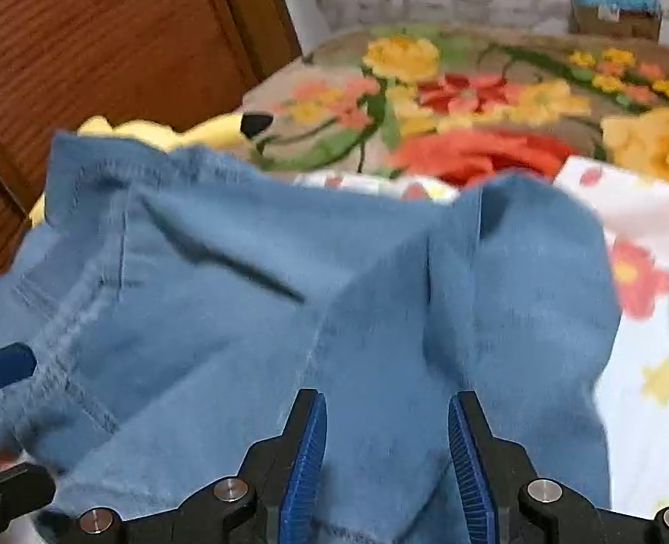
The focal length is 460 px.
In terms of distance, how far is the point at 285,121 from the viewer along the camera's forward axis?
0.94 m

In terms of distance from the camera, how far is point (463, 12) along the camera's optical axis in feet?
5.28

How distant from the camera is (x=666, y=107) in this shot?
0.70 meters

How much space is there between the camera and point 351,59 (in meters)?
1.09

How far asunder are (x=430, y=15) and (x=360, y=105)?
109.7 cm

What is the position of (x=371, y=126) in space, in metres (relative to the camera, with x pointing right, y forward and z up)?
(0.065, 0.844, 0.271)

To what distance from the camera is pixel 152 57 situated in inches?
34.20

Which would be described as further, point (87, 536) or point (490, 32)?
point (490, 32)

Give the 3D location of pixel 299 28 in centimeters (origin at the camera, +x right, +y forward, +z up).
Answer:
(-19.1, 203.3, 116.4)

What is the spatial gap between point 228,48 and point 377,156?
1.890 feet

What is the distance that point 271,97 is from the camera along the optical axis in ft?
3.41

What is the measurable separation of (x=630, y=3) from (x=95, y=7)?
155.9 cm

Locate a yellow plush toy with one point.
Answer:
[213, 128]

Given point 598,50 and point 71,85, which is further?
point 598,50

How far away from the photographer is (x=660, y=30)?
1.15 metres

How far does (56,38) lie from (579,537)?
3.104 ft

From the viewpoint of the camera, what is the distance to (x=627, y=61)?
854mm

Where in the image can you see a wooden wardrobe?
(20,6)
